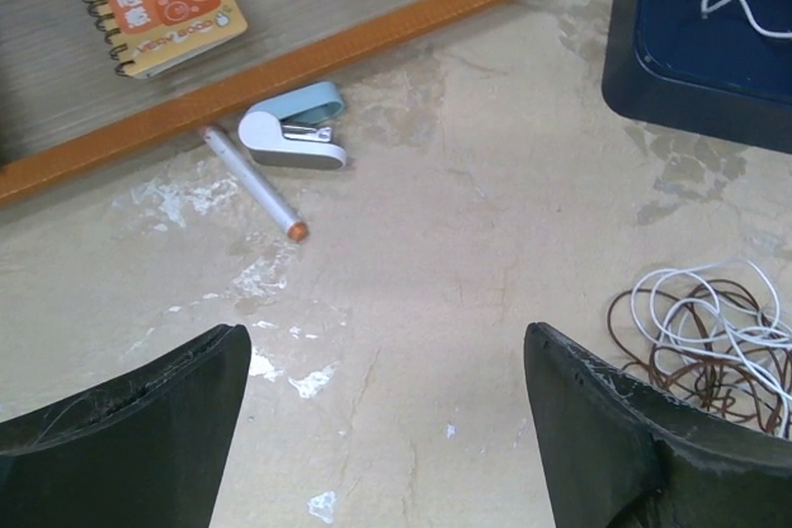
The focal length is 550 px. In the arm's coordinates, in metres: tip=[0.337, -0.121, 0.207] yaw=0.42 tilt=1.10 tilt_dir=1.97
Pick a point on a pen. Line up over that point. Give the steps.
Pen: at (212, 133)
Going straight down, the gripper lands at: (382, 367)
Offset right in the picture ≈ -0.111 m
Offset up in the picture ≈ 0.143 m
Picture right, in the arm's axes = (cos(yaw), sin(yaw)) = (cos(0.42), sin(0.42)) = (0.913, 0.408)
Picture up, in the arm's axes = (-sin(yaw), cos(yaw)) = (-0.408, 0.913)
Move = offset right × picture right + offset up × picture up = -0.111 × (0.913, 0.408) + 0.143 × (-0.408, 0.913) = (-0.160, 0.085) m
Target = tip + move = (0.337, -0.121) + (-0.160, 0.085) = (0.177, -0.036) m
Length of the move = √((-0.160)² + 0.085²) = 0.181 m
Lined up before moving (within 0.02 m)? 0.181 ≥ 0.02, so no
